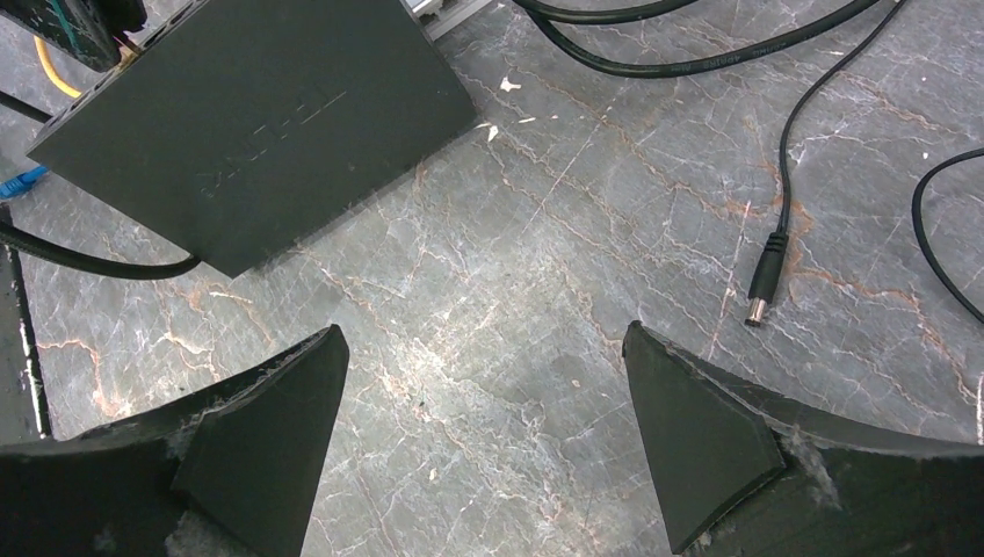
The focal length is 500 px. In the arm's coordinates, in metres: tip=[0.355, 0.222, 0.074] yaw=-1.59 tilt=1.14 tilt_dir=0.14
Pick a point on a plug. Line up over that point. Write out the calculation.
Plug: pixel (767, 275)
Going straight down, the gripper lands at: (539, 354)
Error right in the image: about 0.088 m
Error up in the image: about 0.026 m
Image right, in the arm's axes = (cos(yaw), sin(yaw)) = (cos(-1.59), sin(-1.59)) = (-0.019, -1.000)
Image up, in the arm's axes = (-sin(yaw), cos(yaw)) = (1.000, -0.019)
Move = error right * image right + error up * image up = 0.088 * (-0.019, -1.000) + 0.026 * (1.000, -0.019) = (0.024, -0.088) m
Target = tip + move = (0.355, 0.222) + (0.024, -0.088) = (0.379, 0.134) m
Distance to move = sqrt(0.024^2 + (-0.088)^2) = 0.091 m
Lined up to begin with (within 0.02 m)? 0.091 >= 0.02, so no
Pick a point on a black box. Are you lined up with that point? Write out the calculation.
Black box: pixel (284, 99)
Going straight down, the gripper lands at: (539, 354)
Error right in the image: about -0.091 m
Error up in the image: about 0.104 m
Image right, in the arm's axes = (cos(yaw), sin(yaw)) = (cos(-1.59), sin(-1.59)) = (-0.019, -1.000)
Image up, in the arm's axes = (-sin(yaw), cos(yaw)) = (1.000, -0.019)
Move = error right * image right + error up * image up = -0.091 * (-0.019, -1.000) + 0.104 * (1.000, -0.019) = (0.106, 0.089) m
Target = tip + move = (0.355, 0.222) + (0.106, 0.089) = (0.461, 0.311) m
Distance to move = sqrt(0.106^2 + 0.089^2) = 0.138 m
Lined up (within 0.02 m)? 0.138 >= 0.02, so no
